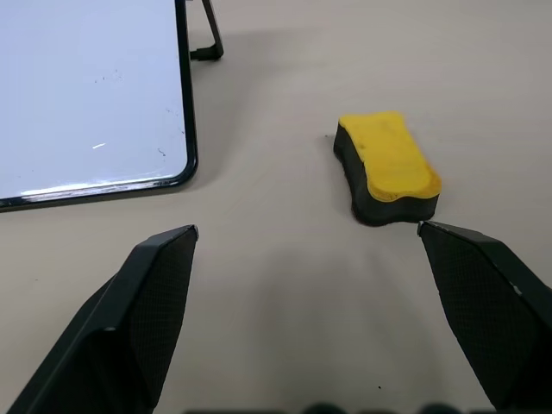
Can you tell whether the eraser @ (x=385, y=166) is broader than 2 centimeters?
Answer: Yes.
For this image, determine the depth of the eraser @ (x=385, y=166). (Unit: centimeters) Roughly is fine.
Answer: 16 centimeters.
